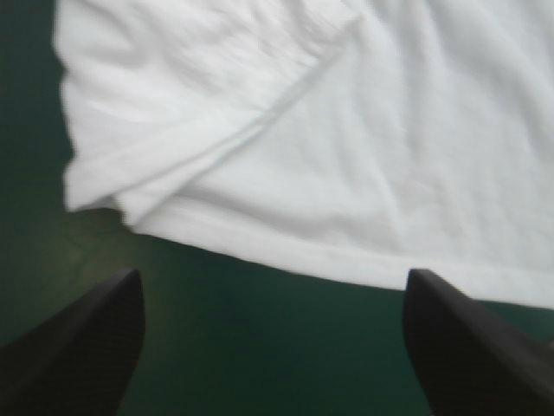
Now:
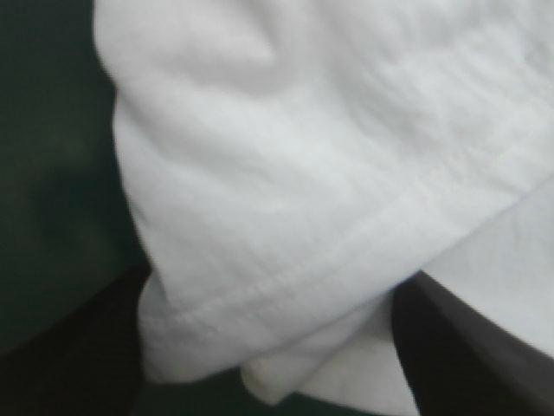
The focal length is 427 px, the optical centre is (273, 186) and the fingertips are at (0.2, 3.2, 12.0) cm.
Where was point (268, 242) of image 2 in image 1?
[132, 131]
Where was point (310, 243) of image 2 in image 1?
[153, 131]
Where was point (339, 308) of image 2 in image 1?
[167, 163]
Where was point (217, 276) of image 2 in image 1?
[105, 146]
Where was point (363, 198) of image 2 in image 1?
[185, 114]
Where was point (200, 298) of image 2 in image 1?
[95, 157]
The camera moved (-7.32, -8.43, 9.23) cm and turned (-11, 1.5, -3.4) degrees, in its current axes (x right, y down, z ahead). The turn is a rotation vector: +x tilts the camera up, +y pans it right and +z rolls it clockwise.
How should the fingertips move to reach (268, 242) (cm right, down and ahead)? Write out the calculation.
Match in image 1: (132, 131)
Lens distortion: small
With the camera's turn undone = (132, 131) rotated by (11, -1.5, 3.4) degrees = (119, 34)
Parallax in y = 34 - 242 = -208 px
Pixels from centre = 34 - 186 = -152 px
Depth = (focal length * move down - pixels from centre * move ahead) / parallax = (427 * (-8.43) - (-152) * 9.23) / (-208) = (-3599.61 - (-1402.96)) / (-208) = -2196.65 / (-208) = 10.6 cm
Right of the camera = (x - centre x) * depth / focal length = (268 - 273) * 10.6 / 427 = -0.1 cm
Down from the camera = (y - centre y) * depth / focal length = (242 - 186) * 10.6 / 427 = 1.4 cm
From the fingertips = (right, down, depth) - fingertips = (-0.1, 1.4, 10.6) - (0.2, 3.2, 12.0) = (-0.3, -1.8, -1.4) cm
If I closed now, would that point be between the fingertips? no
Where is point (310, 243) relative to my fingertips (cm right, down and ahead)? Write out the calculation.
Match in image 1: (153, 131)
Lens distortion: small
With the camera's turn undone = (153, 131) rotated by (11, -1.5, 3.4) degrees = (141, 36)
Parallax in y = 36 - 243 = -207 px
Pixels from centre = 36 - 186 = -150 px
Depth = (focal length * move down - pixels from centre * move ahead) / parallax = (427 * (-8.43) - (-150) * 9.23) / (-207) = (-3599.61 - (-1384.5)) / (-207) = -2215.11 / (-207) = 10.7 cm
Right of the camera = (x - centre x) * depth / focal length = (310 - 273) * 10.7 / 427 = 0.9 cm
Down from the camera = (y - centre y) * depth / focal length = (243 - 186) * 10.7 / 427 = 1.4 cm
From the fingertips = (right, down, depth) - fingertips = (0.9, 1.4, 10.7) - (0.2, 3.2, 12.0) = (0.7, -1.8, -1.3) cm
If I closed now, would that point be between the fingertips? no
